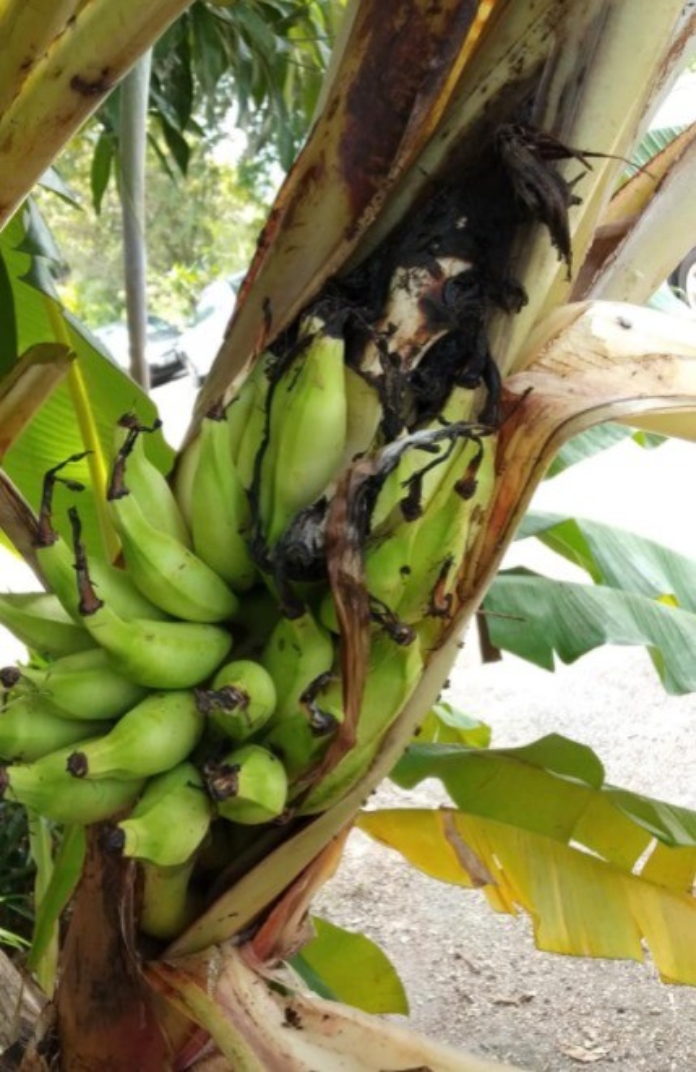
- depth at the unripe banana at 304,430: 101 cm
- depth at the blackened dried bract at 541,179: 100 cm
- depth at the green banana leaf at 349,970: 148 cm
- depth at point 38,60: 105 cm
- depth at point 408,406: 104 cm
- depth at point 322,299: 104 cm
